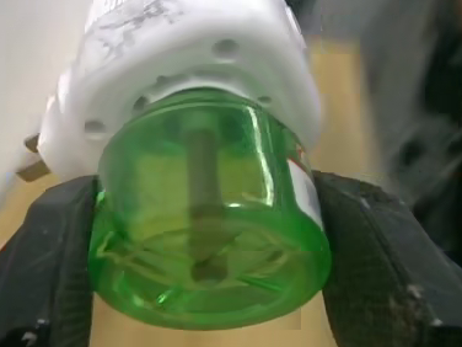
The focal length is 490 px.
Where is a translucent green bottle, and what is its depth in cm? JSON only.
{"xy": [210, 241], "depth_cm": 7.7}
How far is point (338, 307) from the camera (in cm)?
8.2
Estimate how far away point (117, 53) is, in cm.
9.5
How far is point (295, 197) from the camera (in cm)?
7.9
